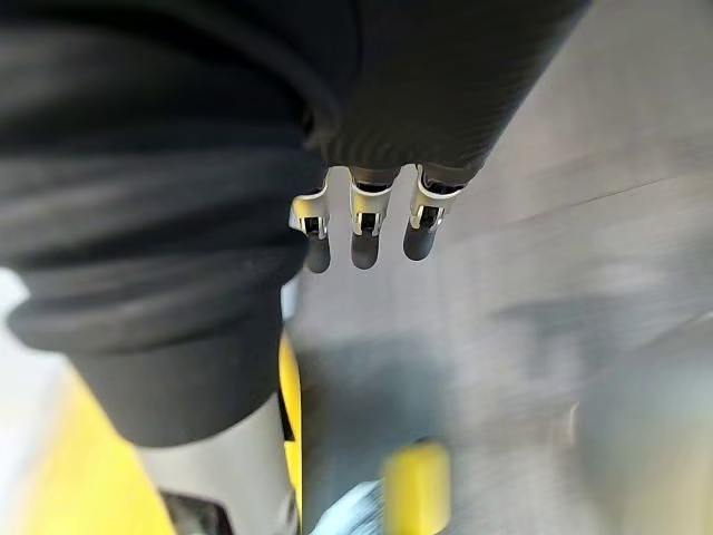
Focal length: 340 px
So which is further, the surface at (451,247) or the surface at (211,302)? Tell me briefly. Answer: The farther one is the surface at (451,247).
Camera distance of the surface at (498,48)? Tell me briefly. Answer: Roughly 5.5 centimetres from the viewpoint.
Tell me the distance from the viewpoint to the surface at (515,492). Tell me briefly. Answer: The depth is 46.3 centimetres.
